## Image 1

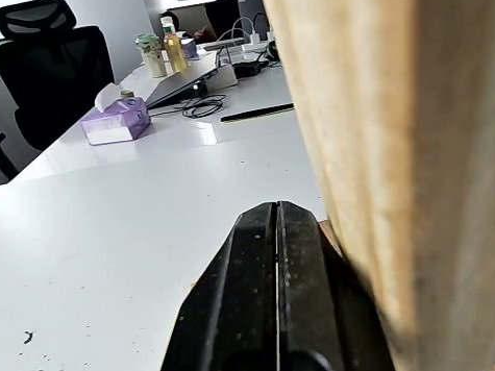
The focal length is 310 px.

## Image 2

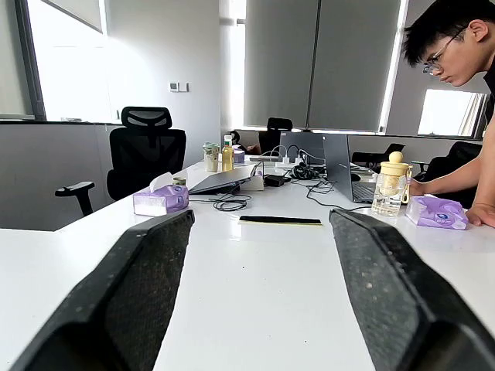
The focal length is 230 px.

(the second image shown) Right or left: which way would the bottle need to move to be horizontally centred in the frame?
Left.
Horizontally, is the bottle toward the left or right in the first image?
Left.
